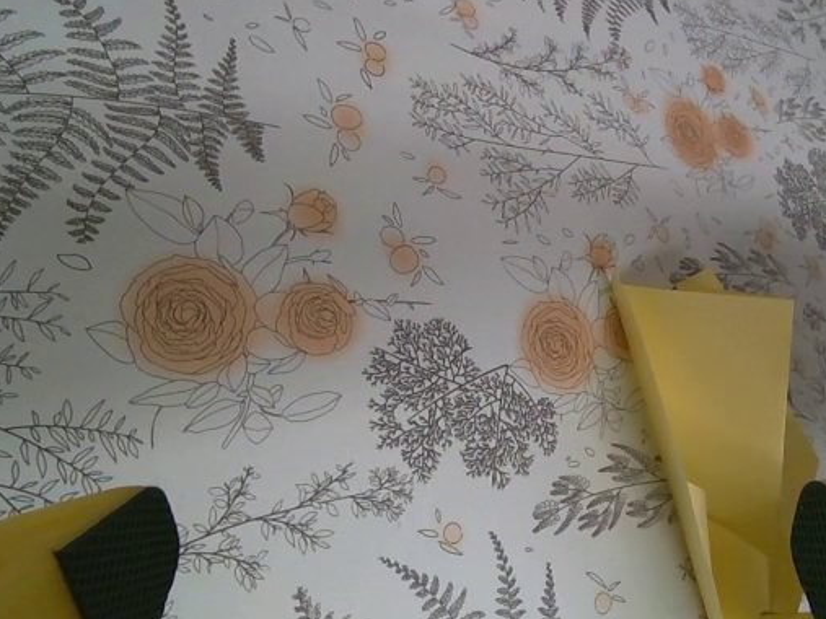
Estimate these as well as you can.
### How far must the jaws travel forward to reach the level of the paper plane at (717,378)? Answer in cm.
15.6 centimetres

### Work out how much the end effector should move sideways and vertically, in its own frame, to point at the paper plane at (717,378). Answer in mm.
right by 103 millimetres; down by 84 millimetres

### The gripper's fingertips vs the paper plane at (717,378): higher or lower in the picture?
lower

